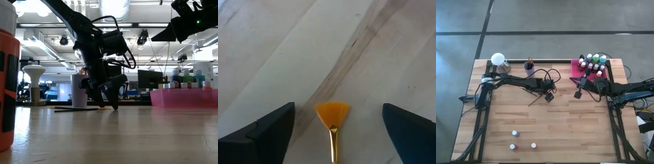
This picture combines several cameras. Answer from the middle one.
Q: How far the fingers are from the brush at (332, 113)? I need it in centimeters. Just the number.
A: 0.6
